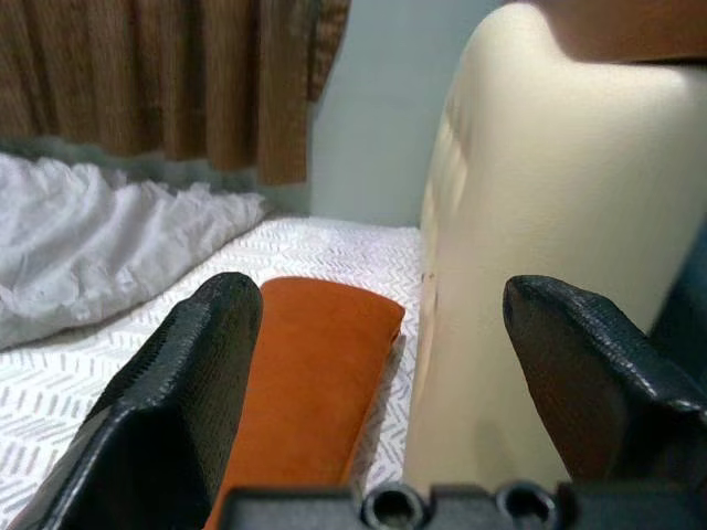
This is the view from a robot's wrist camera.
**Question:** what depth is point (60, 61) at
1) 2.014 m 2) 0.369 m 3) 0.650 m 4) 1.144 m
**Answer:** 4)

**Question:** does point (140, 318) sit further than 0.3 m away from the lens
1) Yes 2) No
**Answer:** 1)

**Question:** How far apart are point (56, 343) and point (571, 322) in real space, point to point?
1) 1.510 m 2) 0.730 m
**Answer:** 2)

